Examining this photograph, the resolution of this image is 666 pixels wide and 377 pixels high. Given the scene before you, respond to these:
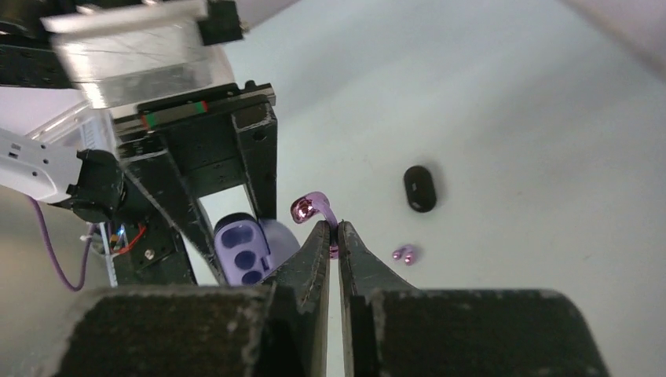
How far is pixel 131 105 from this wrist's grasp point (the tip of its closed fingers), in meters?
0.11

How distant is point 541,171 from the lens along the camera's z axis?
0.45 m

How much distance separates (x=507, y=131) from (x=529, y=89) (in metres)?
0.08

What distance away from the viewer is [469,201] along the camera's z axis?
452mm

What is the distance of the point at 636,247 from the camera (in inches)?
15.45

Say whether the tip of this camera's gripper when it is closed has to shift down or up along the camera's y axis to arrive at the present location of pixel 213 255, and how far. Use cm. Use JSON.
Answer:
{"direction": "down", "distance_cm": 2.2}

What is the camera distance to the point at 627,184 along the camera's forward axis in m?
0.42

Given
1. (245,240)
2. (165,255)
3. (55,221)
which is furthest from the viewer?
(55,221)

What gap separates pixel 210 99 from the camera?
170 millimetres

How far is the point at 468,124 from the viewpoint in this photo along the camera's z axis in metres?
0.49

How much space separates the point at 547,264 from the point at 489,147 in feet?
0.55

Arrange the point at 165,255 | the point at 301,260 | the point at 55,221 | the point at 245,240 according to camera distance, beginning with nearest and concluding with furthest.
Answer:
the point at 301,260, the point at 245,240, the point at 165,255, the point at 55,221

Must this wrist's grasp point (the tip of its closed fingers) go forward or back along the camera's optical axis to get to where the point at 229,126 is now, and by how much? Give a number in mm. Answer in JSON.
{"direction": "forward", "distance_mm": 25}

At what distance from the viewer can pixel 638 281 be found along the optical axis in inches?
14.97

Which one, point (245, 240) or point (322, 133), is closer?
point (245, 240)

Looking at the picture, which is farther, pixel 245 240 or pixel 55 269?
pixel 55 269

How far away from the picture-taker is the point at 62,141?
2.182 feet

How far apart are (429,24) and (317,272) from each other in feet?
1.93

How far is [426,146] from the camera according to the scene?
0.49 metres

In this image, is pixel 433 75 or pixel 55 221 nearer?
pixel 433 75

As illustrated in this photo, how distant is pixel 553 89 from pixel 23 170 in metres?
0.68

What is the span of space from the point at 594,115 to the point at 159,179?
1.753 ft

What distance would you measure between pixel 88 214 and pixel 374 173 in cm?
39.5

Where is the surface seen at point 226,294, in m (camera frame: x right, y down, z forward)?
(-0.011, 0.011, 0.034)

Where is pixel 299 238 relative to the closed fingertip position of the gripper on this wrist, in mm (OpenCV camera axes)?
(-52, 53, 339)

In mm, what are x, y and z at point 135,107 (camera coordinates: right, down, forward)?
(-97, -40, 162)

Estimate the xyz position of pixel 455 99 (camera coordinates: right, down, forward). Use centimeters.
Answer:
(18.0, -13.7, 50.9)
